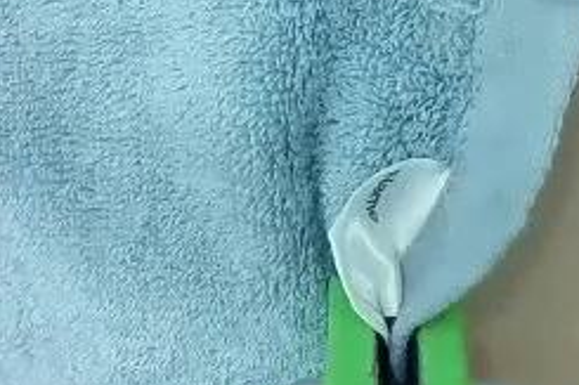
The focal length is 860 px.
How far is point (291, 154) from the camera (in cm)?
13.6
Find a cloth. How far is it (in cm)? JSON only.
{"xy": [22, 168], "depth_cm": 14.3}
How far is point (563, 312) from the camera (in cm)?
15.7
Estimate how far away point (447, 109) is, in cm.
13.1
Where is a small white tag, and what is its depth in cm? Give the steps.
Pixel: (391, 218)
Edges: (351, 305), (405, 161)
Apparent size = sqrt((405 - 351)**2 + (305 - 161)**2) = 154 px
Actual size ~ 2.4 cm
Depth = focal length * actual size / apparent size = 860 * 2.4 / 154 = 13.4 cm
